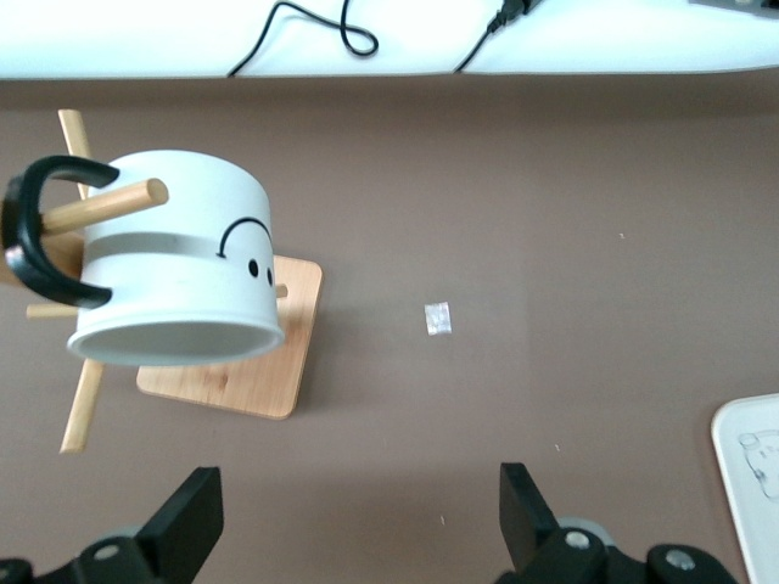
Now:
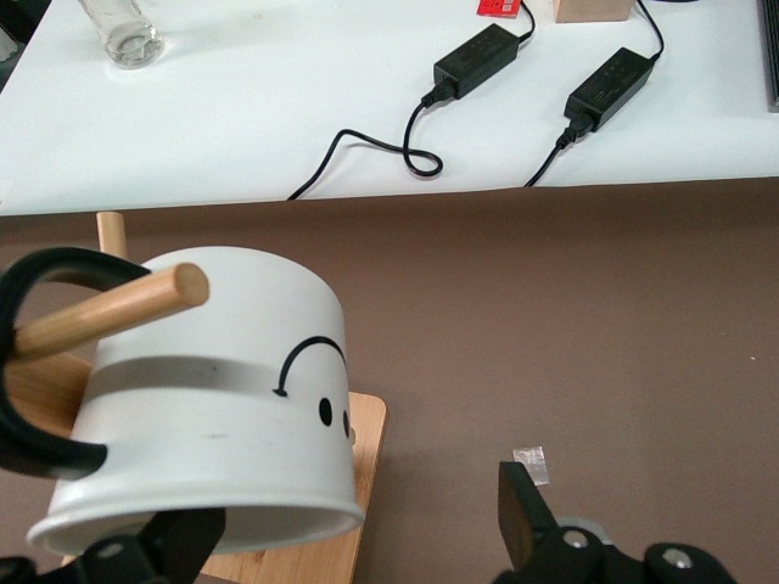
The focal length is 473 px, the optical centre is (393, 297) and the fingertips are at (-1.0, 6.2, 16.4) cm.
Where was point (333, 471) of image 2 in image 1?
[261, 305]
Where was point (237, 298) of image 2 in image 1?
[186, 191]
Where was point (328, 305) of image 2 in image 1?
[254, 194]
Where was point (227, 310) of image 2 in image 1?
[179, 201]
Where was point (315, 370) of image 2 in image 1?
[246, 241]
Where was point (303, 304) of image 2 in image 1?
[235, 194]
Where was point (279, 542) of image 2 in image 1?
[232, 356]
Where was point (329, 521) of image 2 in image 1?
[262, 339]
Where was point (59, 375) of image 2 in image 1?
[62, 244]
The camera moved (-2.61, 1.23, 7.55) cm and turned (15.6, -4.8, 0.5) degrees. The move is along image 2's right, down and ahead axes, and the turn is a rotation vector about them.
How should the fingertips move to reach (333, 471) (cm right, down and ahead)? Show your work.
Match in image 1: (261, 305)
Lens distortion: small
With the camera's turn undone = (261, 305) rotated by (-15.6, 4.8, -0.5) degrees = (299, 437)
Shift in x = 299 − 333 = -34 px
Pixels from centre = 299 − 393 = -94 px
Depth = (focal length × move right − pixels from centre × move ahead) / shift = (473 × (-2.61) − (-94) × 7.55) / (-34) = (-1234.53 − (-709.7)) / (-34) = -524.83 / (-34) = 15.4 cm
Right of the camera = (x − centre x) × depth / focal length = (333 − 393) × 15.4 / 473 = -2.0 cm
Down from the camera = (y − centre y) × depth / focal length = (471 − 297) × 15.4 / 473 = 5.7 cm
From the fingertips = (right, down, depth) − fingertips = (-2.0, 5.7, 15.4) − (-1.0, 6.2, 16.4) = (-1.0, -0.5, -1.0) cm
Would the fingertips close on that exact spot? yes
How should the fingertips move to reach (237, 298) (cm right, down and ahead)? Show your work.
Match in image 1: (186, 191)
Lens distortion: small
With the camera's turn undone = (186, 191) rotated by (-15.6, 4.8, -0.5) degrees = (235, 324)
Shift in y = 324 − 298 = 26 px
Pixels from centre = 324 − 297 = 27 px
Depth = (focal length × move down − pixels from centre × move ahead) / shift = (473 × 1.23 − 27 × 7.55) / 26 = (581.79 − 203.85) / 26 = 377.94 / 26 = 14.5 cm
Right of the camera = (x − centre x) × depth / focal length = (237 − 393) × 14.5 / 473 = -4.8 cm
Down from the camera = (y − centre y) × depth / focal length = (298 − 297) × 14.5 / 473 = 0.0 cm
From the fingertips = (right, down, depth) − fingertips = (-4.8, 0.0, 14.5) − (-1.0, 6.2, 16.4) = (-3.8, -6.2, -1.9) cm
Would the fingertips close on that exact spot? no
